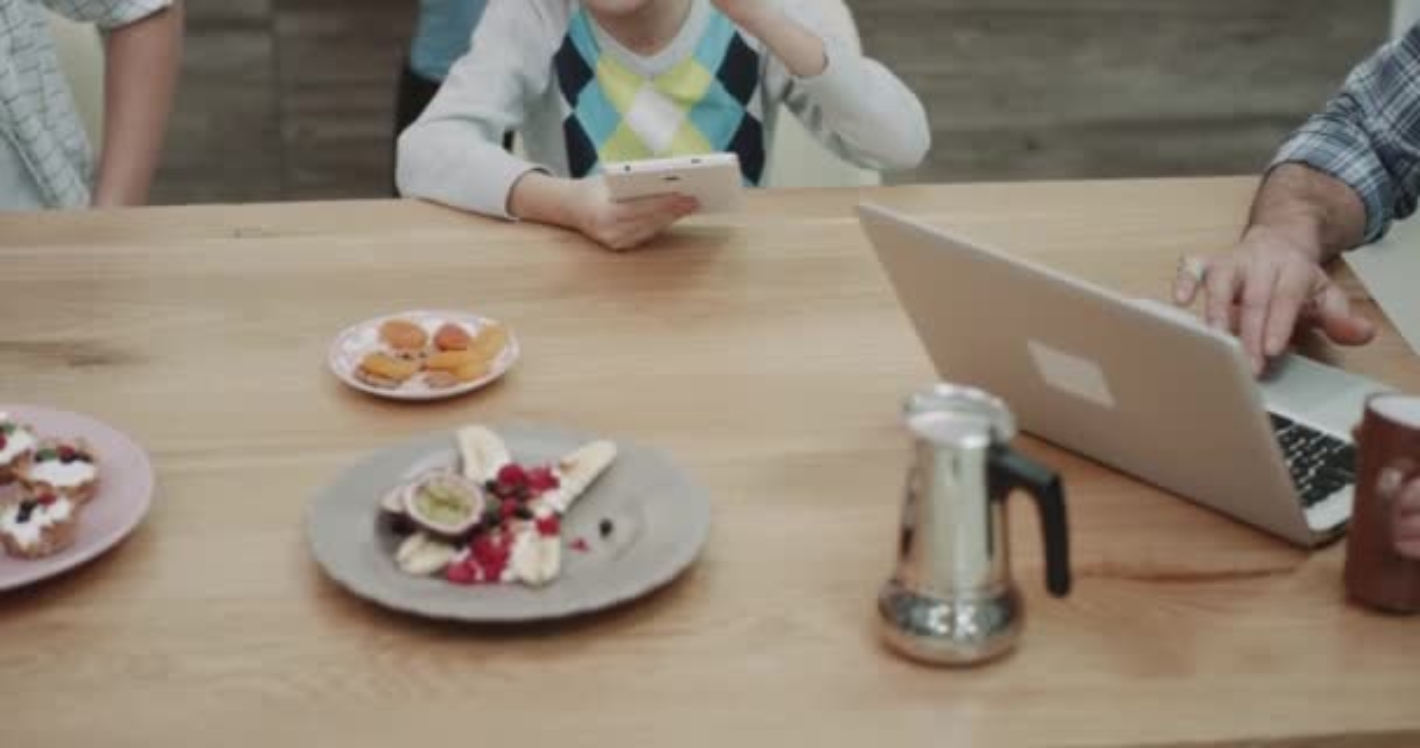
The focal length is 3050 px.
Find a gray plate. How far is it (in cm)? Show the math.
Pixel: (582, 580)
Edge pixels: (307, 534), (708, 529)
Apparent size = sqrt((708 - 307)^2 + (534 - 529)^2) = 401 px
Physical size: about 25.7 cm
Distance = focal length * physical size / apparent size = 3050 * 25.7 / 401 = 195.5 cm
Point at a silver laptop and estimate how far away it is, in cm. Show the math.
Pixel: (1131, 379)
Edge pixels: (865, 230), (1351, 487)
Apparent size = sqrt((1351 - 865)^2 + (487 - 230)^2) = 550 px
Physical size: about 35.7 cm
Distance = focal length * physical size / apparent size = 3050 * 35.7 / 550 = 198.0 cm
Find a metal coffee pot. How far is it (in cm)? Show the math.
Pixel: (965, 531)
Edge pixels: (954, 662), (975, 389)
Apparent size = sqrt((975 - 954)^2 + (662 - 389)^2) = 274 px
Physical size: about 16.4 cm
Distance = focal length * physical size / apparent size = 3050 * 16.4 / 274 = 182.6 cm
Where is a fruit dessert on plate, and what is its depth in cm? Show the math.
Pixel: (491, 513)
Edge pixels: (395, 550), (615, 456)
Apparent size = sqrt((615 - 395)^2 + (550 - 456)^2) = 239 px
Physical size: about 15.3 cm
Distance = focal length * physical size / apparent size = 3050 * 15.3 / 239 = 195.3 cm
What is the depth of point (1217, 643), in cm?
186.1
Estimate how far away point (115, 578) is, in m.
1.93
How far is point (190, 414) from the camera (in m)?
2.14
